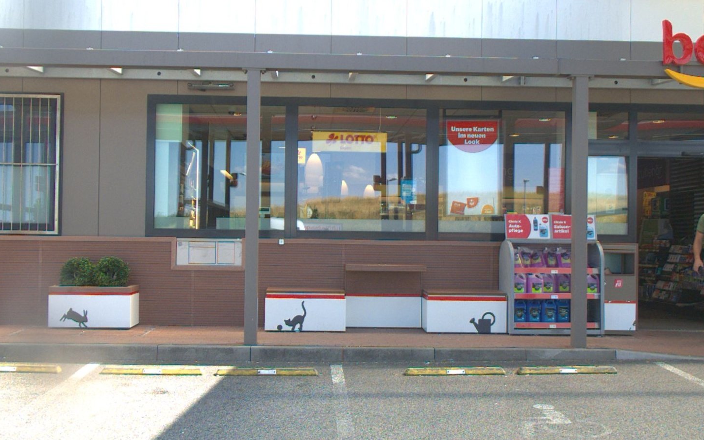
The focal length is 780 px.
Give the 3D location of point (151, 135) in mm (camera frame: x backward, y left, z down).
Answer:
(-10110, 2601, -1048)

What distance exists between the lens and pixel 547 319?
32.2 ft

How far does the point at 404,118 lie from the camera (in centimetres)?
1291

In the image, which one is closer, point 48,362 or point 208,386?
point 208,386

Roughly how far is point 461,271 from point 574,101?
2.61 metres

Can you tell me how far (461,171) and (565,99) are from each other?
162 cm

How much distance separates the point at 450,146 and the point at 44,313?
18.8 ft

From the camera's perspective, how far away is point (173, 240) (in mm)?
10076

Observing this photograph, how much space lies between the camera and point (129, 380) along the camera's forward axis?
733 centimetres

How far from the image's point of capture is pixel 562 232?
10066 mm

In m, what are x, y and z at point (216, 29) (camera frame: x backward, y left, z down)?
(-10.24, 1.77, -2.38)

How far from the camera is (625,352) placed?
8656mm

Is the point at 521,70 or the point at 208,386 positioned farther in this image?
the point at 521,70

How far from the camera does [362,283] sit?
33.4 ft

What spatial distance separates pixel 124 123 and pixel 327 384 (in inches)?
189

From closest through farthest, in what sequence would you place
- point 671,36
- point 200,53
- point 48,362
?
point 48,362 → point 671,36 → point 200,53

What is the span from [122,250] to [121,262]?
225 mm

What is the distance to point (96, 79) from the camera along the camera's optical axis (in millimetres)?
10092

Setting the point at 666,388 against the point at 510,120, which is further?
the point at 510,120

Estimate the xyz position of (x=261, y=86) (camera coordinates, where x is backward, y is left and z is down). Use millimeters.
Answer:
(-8667, 998, -1415)

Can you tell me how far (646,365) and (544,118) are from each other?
5.35 m

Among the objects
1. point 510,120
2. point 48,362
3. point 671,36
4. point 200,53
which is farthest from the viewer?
point 510,120

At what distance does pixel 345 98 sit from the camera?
33.7ft
